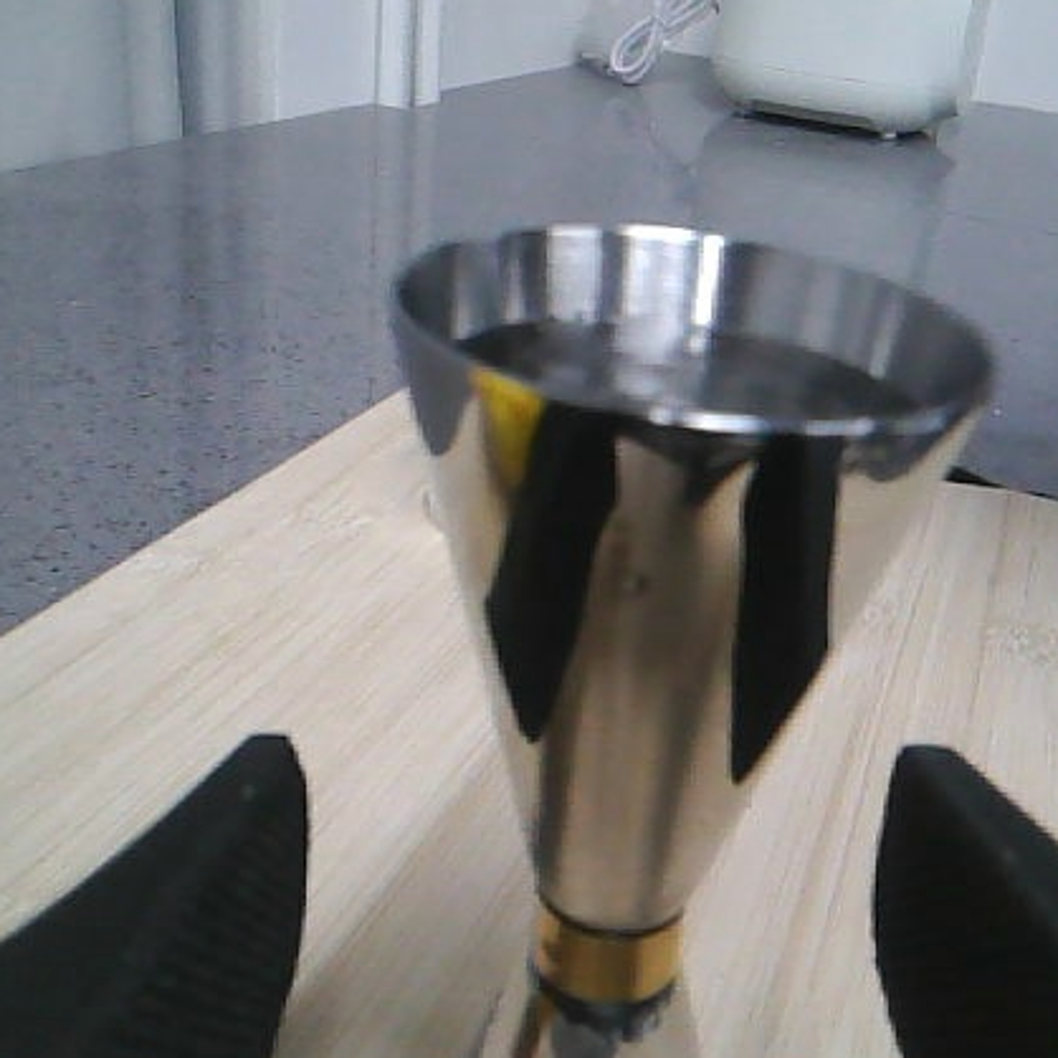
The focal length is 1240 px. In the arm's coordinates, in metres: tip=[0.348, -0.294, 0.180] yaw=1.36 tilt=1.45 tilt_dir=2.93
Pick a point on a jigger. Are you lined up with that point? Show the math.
Jigger: at (689, 434)
Spot straight below the gripper: (599, 824)
Error right in the picture ≈ 0.002 m
Error up in the picture ≈ -0.019 m, after correcting for the viewing angle (in raw pixels, the point is above the landing spot)
Picture right, in the arm's axes = (cos(yaw), sin(yaw)) = (cos(1.36), sin(1.36)) = (0.209, 0.978)
Picture up, in the arm's axes = (-sin(yaw), cos(yaw)) = (-0.978, 0.209)
Move = error right × picture right + error up × picture up = 0.002 × (0.209, 0.978) + (-0.019) × (-0.978, 0.209) = (0.019, -0.002) m
Goal = tip + move = (0.348, -0.294) + (0.019, -0.002) = (0.367, -0.296) m
Distance to move = √(0.019² + (-0.002)²) = 0.019 m
Lined up (within 0.02 m)? 0.019 < 0.02, so yes
